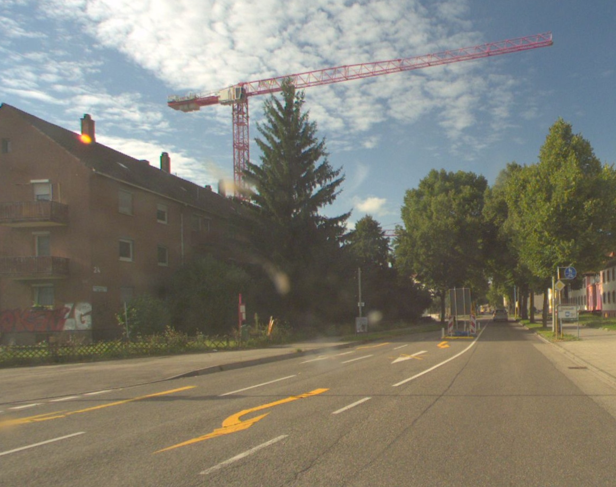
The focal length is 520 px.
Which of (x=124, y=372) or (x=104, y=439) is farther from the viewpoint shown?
(x=124, y=372)

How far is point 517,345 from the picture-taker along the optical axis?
21.4 metres

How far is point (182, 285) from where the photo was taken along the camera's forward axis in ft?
112

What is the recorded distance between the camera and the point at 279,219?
37670 mm

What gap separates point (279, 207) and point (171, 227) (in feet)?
23.1

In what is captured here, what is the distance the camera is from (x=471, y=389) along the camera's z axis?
959 centimetres

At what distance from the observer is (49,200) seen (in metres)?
36.4

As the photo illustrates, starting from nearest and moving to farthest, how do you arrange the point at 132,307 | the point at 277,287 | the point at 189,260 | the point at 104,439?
the point at 104,439, the point at 132,307, the point at 277,287, the point at 189,260

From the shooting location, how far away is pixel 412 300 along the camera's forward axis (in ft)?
205

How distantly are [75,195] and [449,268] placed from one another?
28.9m

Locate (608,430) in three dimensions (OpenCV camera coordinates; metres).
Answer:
(3.71, 2.28, 5.54)

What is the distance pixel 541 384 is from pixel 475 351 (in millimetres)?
9326

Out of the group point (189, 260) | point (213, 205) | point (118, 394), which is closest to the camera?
point (118, 394)

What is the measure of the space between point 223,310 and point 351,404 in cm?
2536

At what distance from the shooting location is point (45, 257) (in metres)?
31.4

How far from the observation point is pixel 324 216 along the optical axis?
138 ft

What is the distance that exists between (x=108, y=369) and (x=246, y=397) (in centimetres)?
809

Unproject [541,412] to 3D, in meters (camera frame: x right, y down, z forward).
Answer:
(3.45, 2.47, 6.96)

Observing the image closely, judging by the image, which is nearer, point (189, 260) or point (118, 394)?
point (118, 394)

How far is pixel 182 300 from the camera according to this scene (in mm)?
33809

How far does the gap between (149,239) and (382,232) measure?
30.6 metres

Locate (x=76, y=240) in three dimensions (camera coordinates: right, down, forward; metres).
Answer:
(-11.51, 0.07, 32.29)

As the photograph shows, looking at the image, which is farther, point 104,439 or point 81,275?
point 81,275
